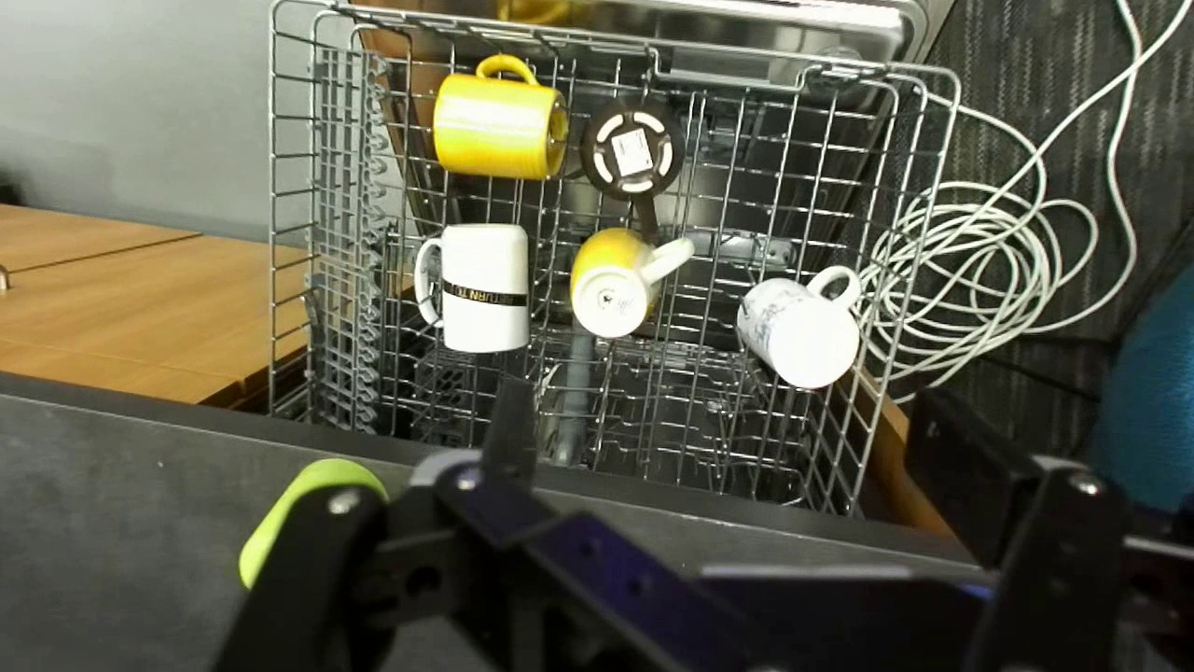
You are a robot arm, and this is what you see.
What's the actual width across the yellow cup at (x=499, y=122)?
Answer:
0.117m
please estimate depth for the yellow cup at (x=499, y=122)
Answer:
0.595m
